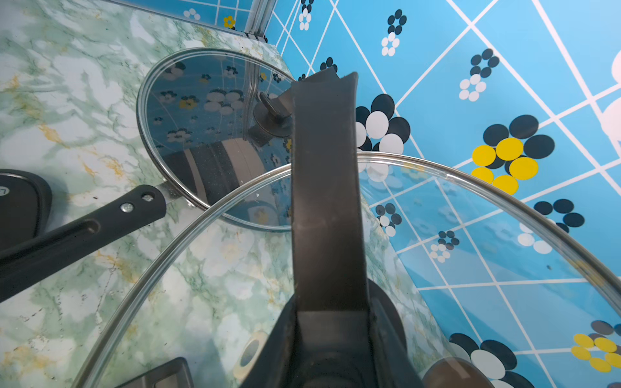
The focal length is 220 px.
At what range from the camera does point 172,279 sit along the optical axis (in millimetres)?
262

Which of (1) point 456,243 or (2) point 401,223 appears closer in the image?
(1) point 456,243

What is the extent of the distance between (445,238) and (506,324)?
173 millimetres

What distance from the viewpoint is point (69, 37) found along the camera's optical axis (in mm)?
318

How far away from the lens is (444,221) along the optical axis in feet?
1.419

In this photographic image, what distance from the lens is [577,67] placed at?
28.3cm

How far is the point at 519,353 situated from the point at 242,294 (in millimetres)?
502

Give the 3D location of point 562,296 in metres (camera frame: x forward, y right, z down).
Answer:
(0.341, 0.379, 0.158)

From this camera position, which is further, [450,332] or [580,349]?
[450,332]

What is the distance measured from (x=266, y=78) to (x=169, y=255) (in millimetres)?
345

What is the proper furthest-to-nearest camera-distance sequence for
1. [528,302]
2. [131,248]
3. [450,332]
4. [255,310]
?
[450,332]
[528,302]
[255,310]
[131,248]

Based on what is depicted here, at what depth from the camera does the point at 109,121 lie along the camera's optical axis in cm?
29.9

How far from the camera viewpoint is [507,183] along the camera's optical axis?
356 mm

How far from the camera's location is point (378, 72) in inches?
17.82

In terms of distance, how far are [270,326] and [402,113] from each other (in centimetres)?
42.2

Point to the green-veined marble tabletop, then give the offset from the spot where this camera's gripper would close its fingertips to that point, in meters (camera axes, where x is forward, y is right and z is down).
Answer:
[67,100], offset (0.186, -0.333, -0.158)

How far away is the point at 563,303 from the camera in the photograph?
34.2 centimetres

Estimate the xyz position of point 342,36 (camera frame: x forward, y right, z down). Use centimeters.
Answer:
(48.3, 4.3, -32.1)
